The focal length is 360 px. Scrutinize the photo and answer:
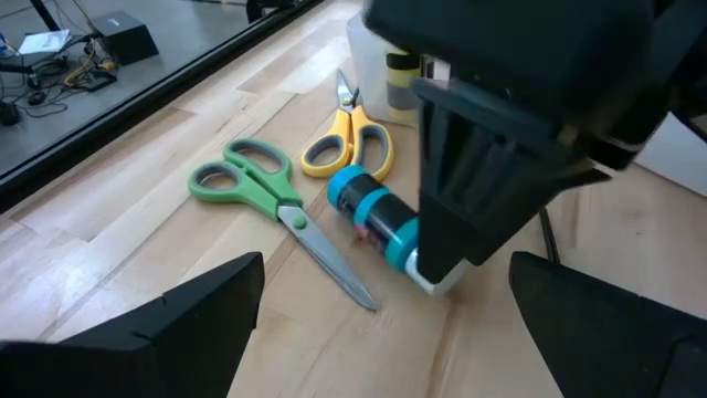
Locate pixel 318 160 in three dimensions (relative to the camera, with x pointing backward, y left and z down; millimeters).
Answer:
(-304, 32, -35)

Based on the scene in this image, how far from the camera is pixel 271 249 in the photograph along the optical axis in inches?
9.66

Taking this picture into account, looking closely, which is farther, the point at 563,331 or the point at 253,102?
the point at 253,102

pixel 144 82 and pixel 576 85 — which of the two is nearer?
pixel 576 85

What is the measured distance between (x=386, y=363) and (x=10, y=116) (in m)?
3.238

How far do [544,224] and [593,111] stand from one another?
18.5 centimetres

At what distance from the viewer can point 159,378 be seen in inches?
2.34

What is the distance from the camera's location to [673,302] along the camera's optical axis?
19.7cm

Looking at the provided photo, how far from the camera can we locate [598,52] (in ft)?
0.215

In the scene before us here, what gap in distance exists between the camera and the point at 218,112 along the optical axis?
37.8 centimetres

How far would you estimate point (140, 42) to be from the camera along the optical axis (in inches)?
115.40

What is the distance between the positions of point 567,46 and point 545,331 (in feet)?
0.221

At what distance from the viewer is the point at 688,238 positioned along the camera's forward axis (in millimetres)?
225

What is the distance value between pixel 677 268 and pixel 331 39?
1.469ft

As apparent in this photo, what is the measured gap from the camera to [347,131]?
1.034ft

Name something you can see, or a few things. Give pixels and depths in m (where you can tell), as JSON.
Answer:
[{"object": "teal paint bottle", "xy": [375, 213], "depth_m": 0.213}, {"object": "yellow bottle", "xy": [400, 77], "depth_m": 0.297}, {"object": "clear container", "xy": [370, 50]}]

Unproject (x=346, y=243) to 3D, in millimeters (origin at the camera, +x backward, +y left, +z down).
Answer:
(-244, 7, 28)

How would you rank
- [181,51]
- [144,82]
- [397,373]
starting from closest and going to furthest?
[397,373], [144,82], [181,51]
